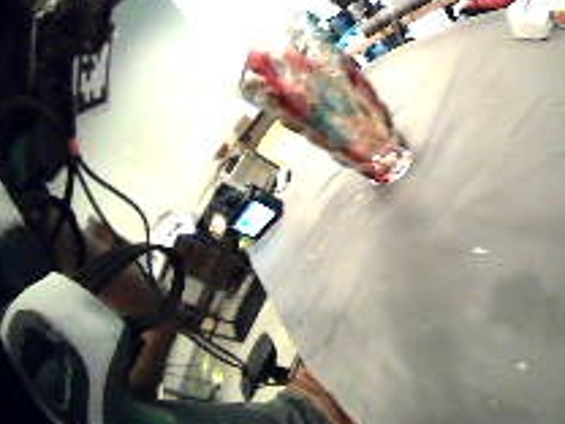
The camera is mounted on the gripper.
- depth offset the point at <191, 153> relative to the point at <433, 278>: 3532 millimeters
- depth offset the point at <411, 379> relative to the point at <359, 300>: -105 millimeters
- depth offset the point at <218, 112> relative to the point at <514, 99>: 3501 millimeters
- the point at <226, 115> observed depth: 3712 millimeters
